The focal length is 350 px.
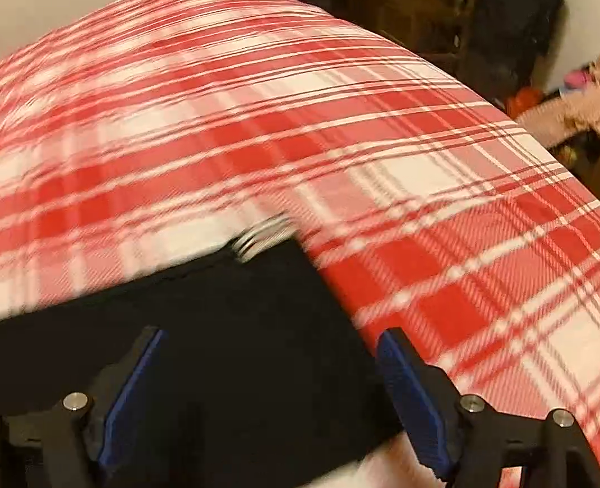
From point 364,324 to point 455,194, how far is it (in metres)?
0.12

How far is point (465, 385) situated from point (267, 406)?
0.09m

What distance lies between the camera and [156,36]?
45.8 centimetres

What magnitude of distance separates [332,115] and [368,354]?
206 millimetres

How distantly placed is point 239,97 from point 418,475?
32.6 cm

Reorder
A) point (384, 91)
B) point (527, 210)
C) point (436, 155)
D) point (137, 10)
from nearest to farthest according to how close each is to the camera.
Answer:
point (527, 210) → point (436, 155) → point (384, 91) → point (137, 10)

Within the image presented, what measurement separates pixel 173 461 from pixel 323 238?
0.470ft

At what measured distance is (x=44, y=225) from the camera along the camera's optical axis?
209 mm

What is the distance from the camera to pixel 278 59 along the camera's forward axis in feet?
1.19

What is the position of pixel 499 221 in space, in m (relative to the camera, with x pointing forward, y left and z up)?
(0.206, -0.137, 0.015)

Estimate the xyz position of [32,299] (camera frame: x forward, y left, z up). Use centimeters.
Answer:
(17.1, 17.2, -3.7)

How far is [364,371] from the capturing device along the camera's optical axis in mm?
151

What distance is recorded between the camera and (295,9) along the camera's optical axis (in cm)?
52.3

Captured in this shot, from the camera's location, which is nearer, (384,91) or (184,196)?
(184,196)

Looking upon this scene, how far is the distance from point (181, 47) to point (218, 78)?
5.72 inches

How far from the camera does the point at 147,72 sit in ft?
1.19

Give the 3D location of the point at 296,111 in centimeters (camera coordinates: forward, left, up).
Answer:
(28.8, 0.2, 11.7)

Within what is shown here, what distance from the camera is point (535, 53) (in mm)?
1060

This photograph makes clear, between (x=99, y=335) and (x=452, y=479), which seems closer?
(x=452, y=479)

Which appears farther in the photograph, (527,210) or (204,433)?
(527,210)

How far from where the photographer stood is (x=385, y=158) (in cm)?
24.4

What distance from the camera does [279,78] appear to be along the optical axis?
0.33 metres

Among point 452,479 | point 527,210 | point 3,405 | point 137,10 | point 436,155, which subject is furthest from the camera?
point 137,10
